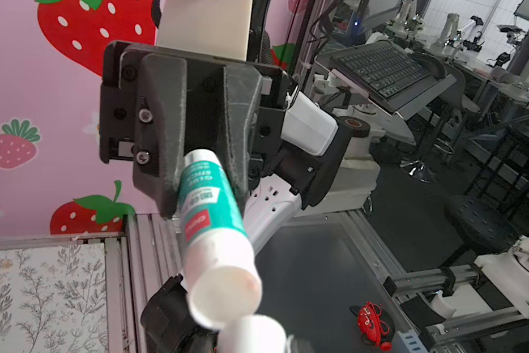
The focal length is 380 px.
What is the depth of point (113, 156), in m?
0.219
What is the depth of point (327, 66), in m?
0.691
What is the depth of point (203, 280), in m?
0.098
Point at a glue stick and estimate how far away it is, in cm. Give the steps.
Pixel: (223, 286)
Endpoints: (185, 244), (244, 231)
Span in the image = √((244 - 185)² + (244 - 231)²) = 60 px
Actual span ≈ 1.7 cm
Distance = focal length × actual span / span in the image = 380 × 1.7 / 60 = 10.8 cm
